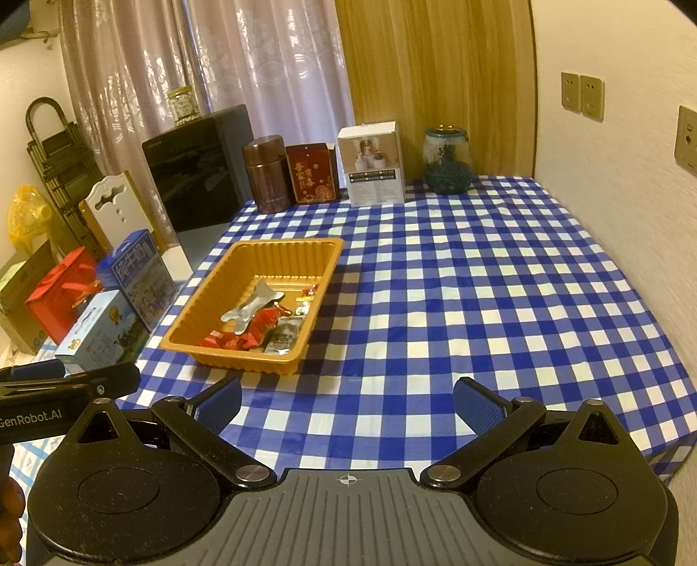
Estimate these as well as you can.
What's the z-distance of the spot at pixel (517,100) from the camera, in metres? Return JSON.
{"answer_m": 0.67}
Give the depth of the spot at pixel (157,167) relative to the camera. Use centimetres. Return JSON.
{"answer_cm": 93}
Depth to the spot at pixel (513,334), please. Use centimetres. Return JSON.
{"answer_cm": 41}
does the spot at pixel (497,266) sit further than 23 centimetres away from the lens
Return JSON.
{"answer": true}
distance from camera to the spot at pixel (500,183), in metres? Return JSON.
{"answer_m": 0.79}
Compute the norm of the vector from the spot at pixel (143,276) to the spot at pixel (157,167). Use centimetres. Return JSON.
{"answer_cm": 39}
